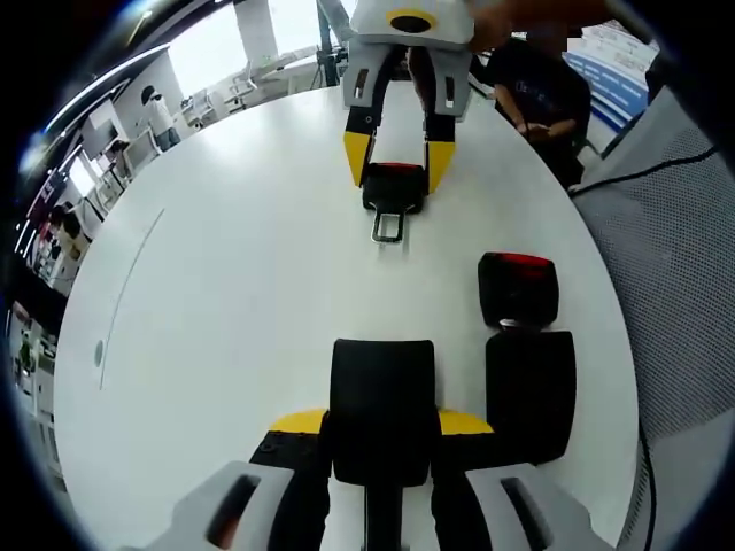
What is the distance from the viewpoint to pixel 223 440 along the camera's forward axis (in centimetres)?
11.9

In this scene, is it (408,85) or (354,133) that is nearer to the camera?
(354,133)

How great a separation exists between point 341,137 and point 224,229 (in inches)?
7.37

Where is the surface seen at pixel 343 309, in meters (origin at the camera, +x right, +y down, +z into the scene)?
(-0.023, 0.011, 0.159)

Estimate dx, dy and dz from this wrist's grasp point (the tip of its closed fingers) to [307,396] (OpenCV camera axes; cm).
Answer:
(-4.7, 0.5, 1.9)

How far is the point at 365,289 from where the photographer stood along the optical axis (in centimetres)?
16.4

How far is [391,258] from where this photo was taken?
0.572ft

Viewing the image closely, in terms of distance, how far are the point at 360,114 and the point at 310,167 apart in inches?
4.33

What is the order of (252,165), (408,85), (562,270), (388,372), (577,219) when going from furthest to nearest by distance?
(408,85), (252,165), (577,219), (562,270), (388,372)

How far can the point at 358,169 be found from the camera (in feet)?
0.580

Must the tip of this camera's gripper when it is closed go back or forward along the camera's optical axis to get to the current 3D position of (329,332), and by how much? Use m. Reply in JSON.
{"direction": "forward", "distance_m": 0.037}

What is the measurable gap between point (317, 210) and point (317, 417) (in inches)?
6.70

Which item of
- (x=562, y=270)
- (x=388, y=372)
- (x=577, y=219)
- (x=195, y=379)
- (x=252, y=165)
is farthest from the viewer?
(x=252, y=165)

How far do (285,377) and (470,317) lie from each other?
0.125m

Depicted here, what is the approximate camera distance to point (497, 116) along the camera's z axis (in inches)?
11.85

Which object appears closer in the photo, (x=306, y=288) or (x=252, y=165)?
(x=306, y=288)

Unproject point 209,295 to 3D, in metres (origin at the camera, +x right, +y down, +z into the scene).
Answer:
(-0.145, 0.002, 0.172)

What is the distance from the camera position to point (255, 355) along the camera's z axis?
0.147 meters

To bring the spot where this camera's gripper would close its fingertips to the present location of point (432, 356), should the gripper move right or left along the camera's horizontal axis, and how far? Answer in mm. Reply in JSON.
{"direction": "right", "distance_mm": 22}

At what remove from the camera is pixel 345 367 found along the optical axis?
10.9cm

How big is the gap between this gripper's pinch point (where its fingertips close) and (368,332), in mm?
50

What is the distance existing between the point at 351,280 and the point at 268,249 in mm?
82

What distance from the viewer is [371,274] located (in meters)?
0.169

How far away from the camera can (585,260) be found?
0.164 meters

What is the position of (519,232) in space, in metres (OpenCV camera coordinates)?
(0.122, -0.052, 0.180)

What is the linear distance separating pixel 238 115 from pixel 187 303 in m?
0.576
